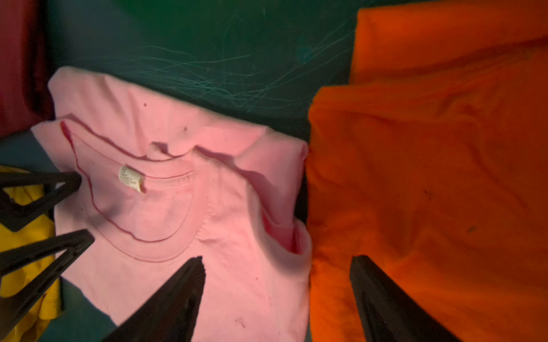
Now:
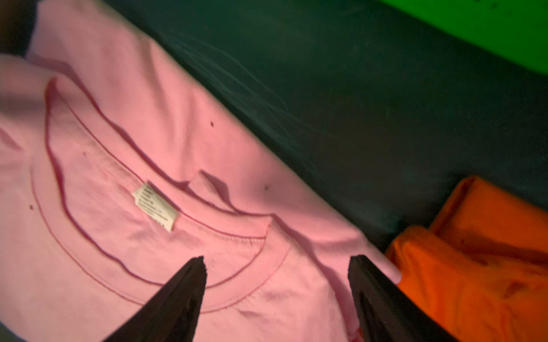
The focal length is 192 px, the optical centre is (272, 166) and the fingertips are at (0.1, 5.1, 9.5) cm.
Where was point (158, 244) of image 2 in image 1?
[140, 206]
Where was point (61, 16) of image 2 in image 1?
[58, 86]
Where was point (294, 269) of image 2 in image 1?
[220, 182]
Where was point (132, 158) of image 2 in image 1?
[114, 152]
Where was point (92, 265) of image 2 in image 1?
[117, 240]
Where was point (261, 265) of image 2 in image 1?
[199, 192]
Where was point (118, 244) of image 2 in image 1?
[125, 219]
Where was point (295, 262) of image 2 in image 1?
[217, 175]
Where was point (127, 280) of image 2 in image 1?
[136, 245]
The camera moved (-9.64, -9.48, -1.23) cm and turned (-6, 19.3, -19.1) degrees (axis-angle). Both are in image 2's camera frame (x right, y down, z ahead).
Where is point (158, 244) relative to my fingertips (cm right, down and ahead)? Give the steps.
Same point in image 1: (140, 206)
Lens distortion: small
With the camera's turn undone = (140, 206) rotated by (6, -19.3, 19.1) degrees = (6, 121)
Disparity in x = 6 − 158 = -152 px
Pixels from centre = 6 − 272 = -266 px
Depth = (focal length × move right − pixels from centre × move ahead) ÷ disparity = (192 × (-9.64) − (-266) × (-1.23)) ÷ (-152) = (-1850.88 − 327.18) ÷ (-152) = -2178.06 ÷ (-152) = 14.3 cm
Right of the camera ≈ -8.5 cm
Down from the camera ≈ 5.4 cm
Offset = (right, down, depth) − fingertips = (-8.5, 5.4, 14.3) − (0.1, 5.1, 9.5) = (-8.6, 0.3, 4.8) cm
Between the fingers? no
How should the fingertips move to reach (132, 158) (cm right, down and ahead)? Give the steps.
Same point in image 1: (114, 152)
Lens distortion: small
With the camera's turn undone = (114, 152) rotated by (6, -19.3, 19.1) degrees = (-25, 27)
Disparity in x = -25 − 132 = -157 px
Pixels from centre = -25 − 272 = -297 px
Depth = (focal length × move right − pixels from centre × move ahead) ÷ disparity = (192 × (-9.64) − (-297) × (-1.23)) ÷ (-157) = (-1850.88 − 365.31) ÷ (-157) = -2216.19 ÷ (-157) = 14.1 cm
Right of the camera = (x − centre x) × depth ÷ focal length = (132 − 272) × 14.1 ÷ 192 = -10.3 cm
Down from the camera = (y − centre y) × depth ÷ focal length = (158 − 166) × 14.1 ÷ 192 = -0.6 cm
Offset = (right, down, depth) − fingertips = (-10.3, -0.6, 14.1) − (0.1, 5.1, 9.5) = (-10.4, -5.7, 4.6) cm
Between the fingers? no
